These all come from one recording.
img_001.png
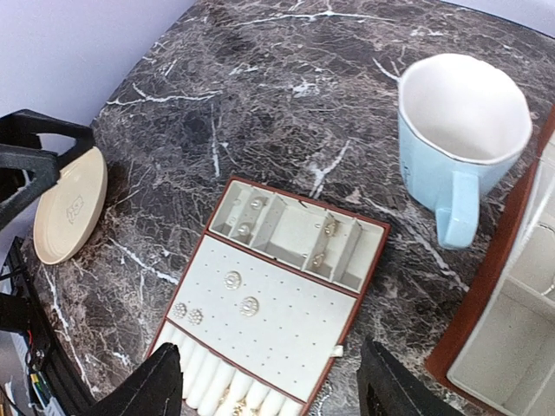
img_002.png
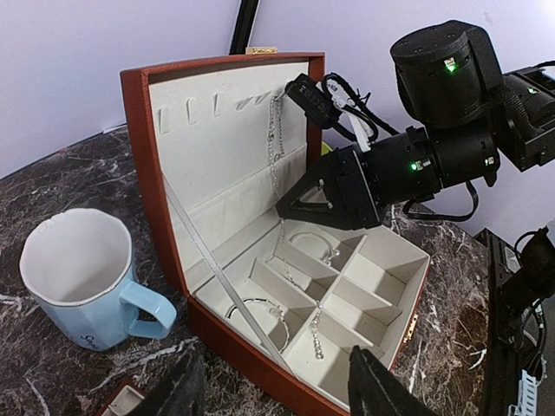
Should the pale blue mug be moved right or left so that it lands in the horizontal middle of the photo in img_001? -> Left
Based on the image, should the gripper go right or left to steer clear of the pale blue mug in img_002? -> Right
